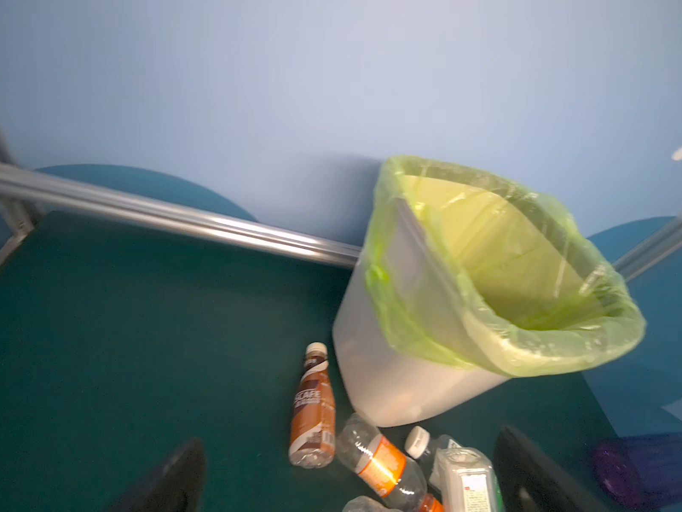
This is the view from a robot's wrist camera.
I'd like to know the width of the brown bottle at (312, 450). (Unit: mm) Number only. 53
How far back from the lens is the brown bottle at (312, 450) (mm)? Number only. 337
